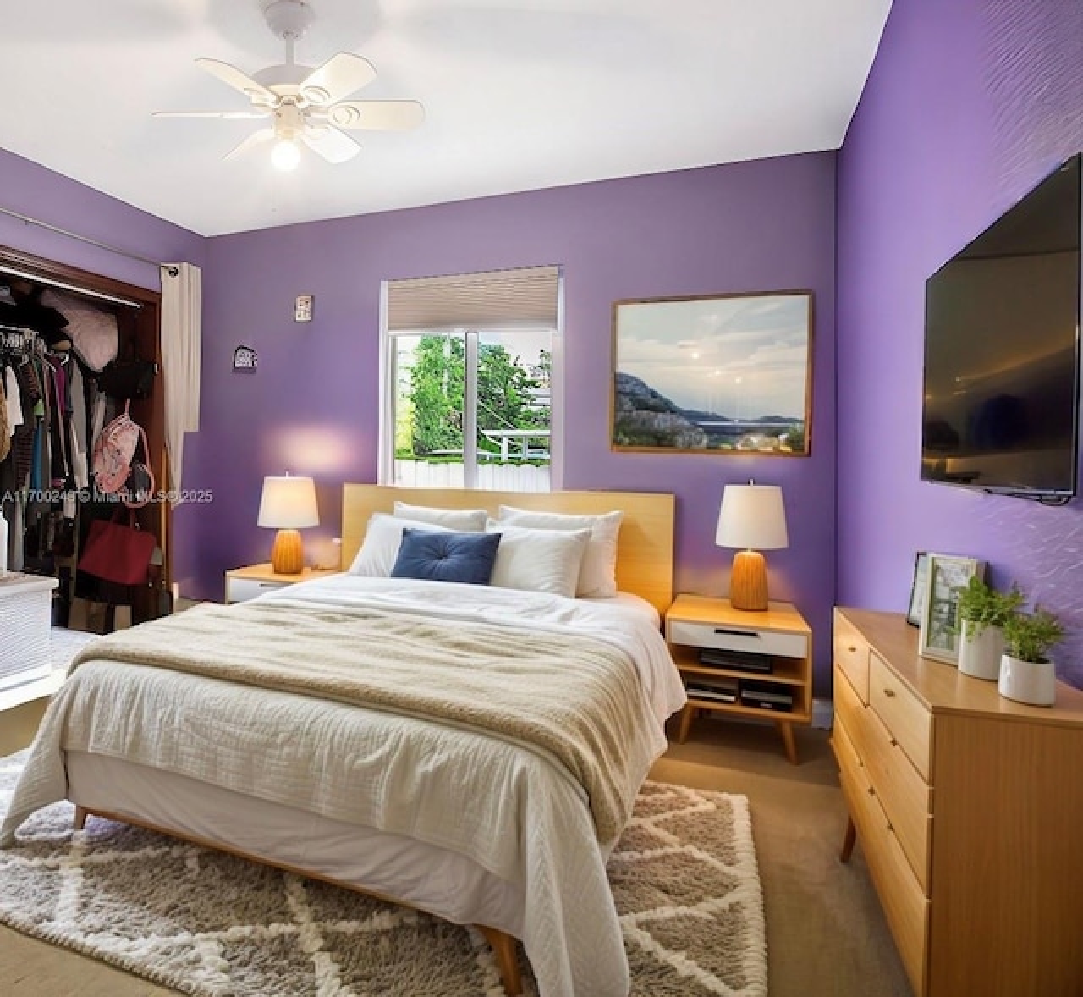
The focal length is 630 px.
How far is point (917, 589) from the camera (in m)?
1.739
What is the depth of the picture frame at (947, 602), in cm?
145.7
